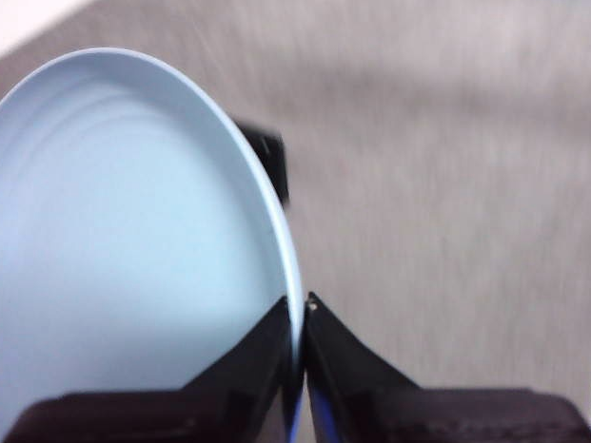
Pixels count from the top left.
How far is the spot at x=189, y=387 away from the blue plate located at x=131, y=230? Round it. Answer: Estimated: 11cm.
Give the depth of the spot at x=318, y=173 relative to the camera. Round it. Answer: Somewhere near 48cm.
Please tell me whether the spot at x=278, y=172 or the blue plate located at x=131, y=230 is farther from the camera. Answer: The spot at x=278, y=172 is deeper.
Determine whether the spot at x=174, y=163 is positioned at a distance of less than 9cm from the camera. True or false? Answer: False
